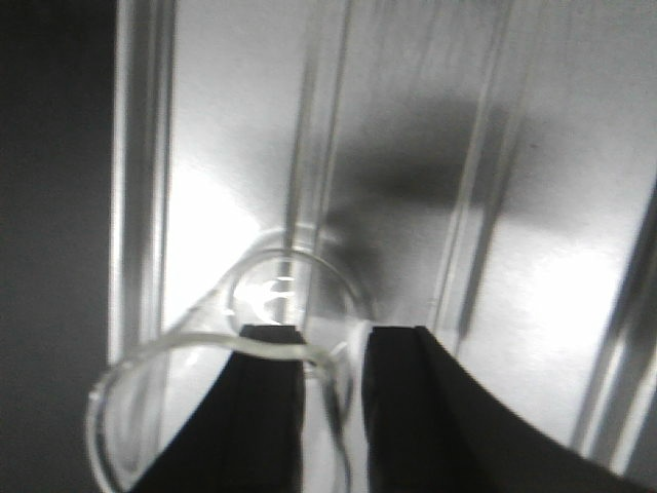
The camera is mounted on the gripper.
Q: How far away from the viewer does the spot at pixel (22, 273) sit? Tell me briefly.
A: Maybe 6.6 inches.
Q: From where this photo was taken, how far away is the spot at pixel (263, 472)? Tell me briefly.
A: Maybe 2.6 inches.
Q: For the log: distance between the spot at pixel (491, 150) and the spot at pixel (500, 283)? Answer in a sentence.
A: I'd say 1.4 inches.
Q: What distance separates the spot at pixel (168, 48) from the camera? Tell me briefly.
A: Maybe 5.3 inches.
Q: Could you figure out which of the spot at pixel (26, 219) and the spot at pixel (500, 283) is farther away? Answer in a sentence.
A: That's the spot at pixel (26, 219).
